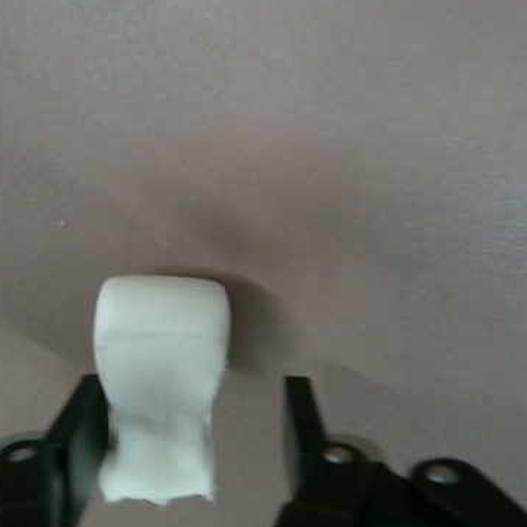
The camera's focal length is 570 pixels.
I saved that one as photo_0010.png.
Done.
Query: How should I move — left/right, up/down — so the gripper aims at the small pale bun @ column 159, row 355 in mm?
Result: left by 8 and up by 27
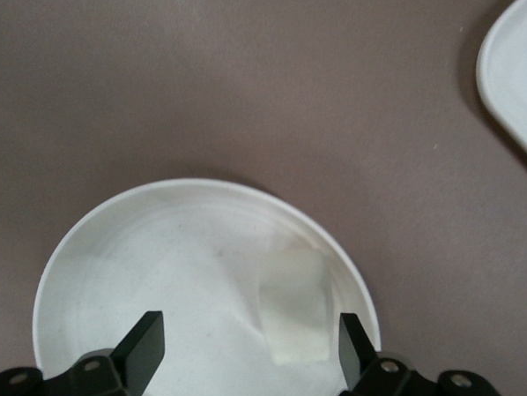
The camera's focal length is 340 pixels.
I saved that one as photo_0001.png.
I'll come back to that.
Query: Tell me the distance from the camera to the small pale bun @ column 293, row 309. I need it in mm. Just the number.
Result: 196
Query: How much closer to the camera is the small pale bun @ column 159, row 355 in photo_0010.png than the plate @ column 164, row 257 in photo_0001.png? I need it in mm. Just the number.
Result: 56
